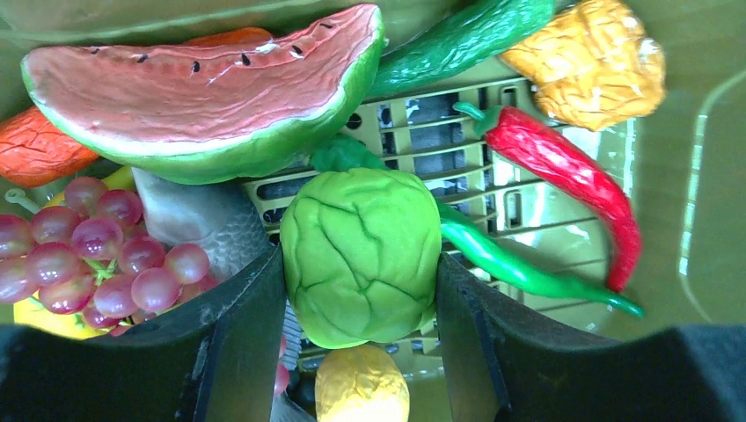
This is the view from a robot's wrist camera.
**Question:** What's the minimum gripper opening that fits around the pale green cabbage near (361, 255)?
**Answer:** 5 cm

**Question:** Compute the norm of the vector from the green chili near (510, 264) to the red chili near (572, 176).
**Answer:** 6 cm

**Question:** Of the red chili near (572, 176) and the pale green cabbage near (361, 255), which lies nearer to the camera?
**Answer:** the pale green cabbage

**Question:** Tell me the distance from the viewpoint to the watermelon slice near (202, 88).
**Answer:** 15 cm

**Question:** Need depth of the green chili near (510, 264) from the camera.
**Answer:** 22 cm

